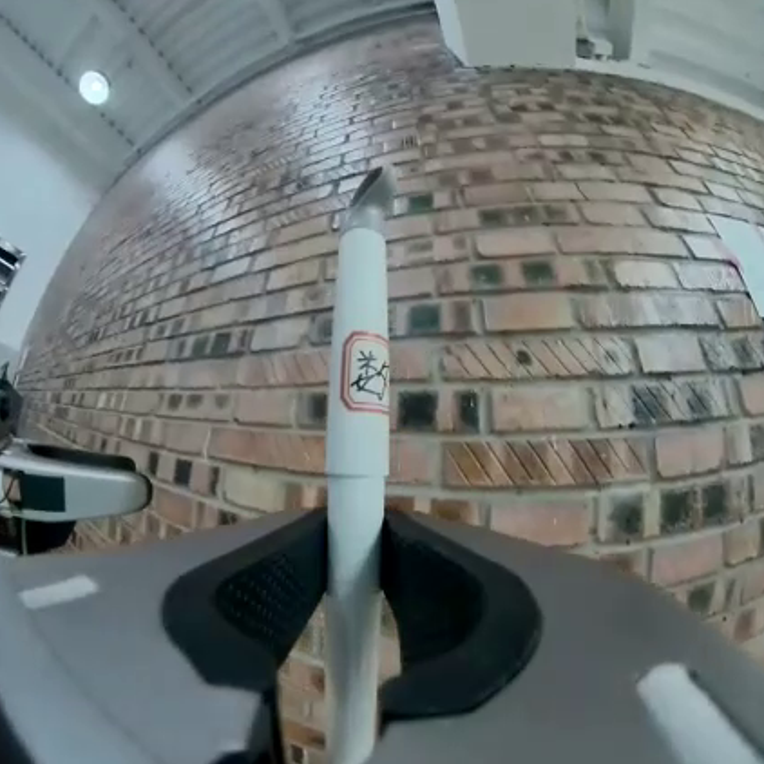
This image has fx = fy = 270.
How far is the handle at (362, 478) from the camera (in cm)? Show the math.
Actual span ≈ 2.2 cm
Edge pixels: (326, 478), (386, 479)
Span in the image = sqrt((386 - 326)^2 + (479 - 478)^2) = 60 px
Distance = focal length * actual span / span in the image = 270 * 2.2 / 60 = 9.9 cm
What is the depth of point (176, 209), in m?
0.882
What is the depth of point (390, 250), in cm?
41.6
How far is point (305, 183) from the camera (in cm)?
58.0
